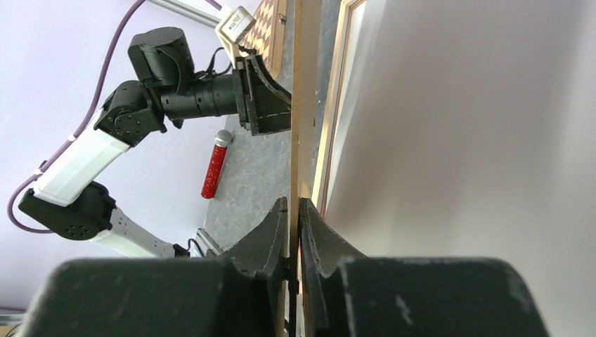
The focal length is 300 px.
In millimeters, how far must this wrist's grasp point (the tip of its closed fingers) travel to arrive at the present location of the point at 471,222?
179

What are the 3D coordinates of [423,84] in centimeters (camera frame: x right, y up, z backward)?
(13.5, 9.1, -32.2)

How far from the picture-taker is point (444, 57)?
0.30 metres

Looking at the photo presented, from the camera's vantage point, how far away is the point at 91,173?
459 millimetres

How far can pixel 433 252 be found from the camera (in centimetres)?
27.4

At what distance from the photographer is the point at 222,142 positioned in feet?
2.97

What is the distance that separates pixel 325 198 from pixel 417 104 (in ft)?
0.60

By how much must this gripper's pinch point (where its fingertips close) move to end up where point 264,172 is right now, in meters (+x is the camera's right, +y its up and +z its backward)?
(-0.068, 0.012, -0.504)

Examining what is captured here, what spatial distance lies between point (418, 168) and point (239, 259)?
0.27 metres

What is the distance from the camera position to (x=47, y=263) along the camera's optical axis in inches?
34.97

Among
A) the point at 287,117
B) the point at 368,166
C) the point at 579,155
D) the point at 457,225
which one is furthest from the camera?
the point at 287,117

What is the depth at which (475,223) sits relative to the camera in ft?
0.81

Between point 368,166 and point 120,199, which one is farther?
point 120,199

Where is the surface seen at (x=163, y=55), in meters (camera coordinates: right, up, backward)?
(-0.167, 0.144, -0.379)

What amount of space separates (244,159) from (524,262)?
0.65m

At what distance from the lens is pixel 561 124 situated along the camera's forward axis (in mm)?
209

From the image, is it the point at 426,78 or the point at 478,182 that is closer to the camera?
the point at 478,182

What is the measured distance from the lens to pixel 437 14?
324mm

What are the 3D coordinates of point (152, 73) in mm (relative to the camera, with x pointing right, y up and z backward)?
(-191, 128, -400)

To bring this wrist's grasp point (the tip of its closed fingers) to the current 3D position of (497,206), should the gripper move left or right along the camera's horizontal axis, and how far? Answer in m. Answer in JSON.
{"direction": "right", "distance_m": 0.158}

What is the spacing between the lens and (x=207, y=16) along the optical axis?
3.382ft

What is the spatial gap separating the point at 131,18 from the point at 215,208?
651 mm

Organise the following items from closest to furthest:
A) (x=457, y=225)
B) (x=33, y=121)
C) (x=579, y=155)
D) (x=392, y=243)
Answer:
(x=579, y=155) < (x=457, y=225) < (x=392, y=243) < (x=33, y=121)

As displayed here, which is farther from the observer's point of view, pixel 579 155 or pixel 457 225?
pixel 457 225

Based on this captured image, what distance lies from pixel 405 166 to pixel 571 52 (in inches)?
6.18

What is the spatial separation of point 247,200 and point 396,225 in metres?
0.45

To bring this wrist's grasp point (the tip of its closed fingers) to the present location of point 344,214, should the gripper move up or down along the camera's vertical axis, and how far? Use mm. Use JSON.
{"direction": "down", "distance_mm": 41}
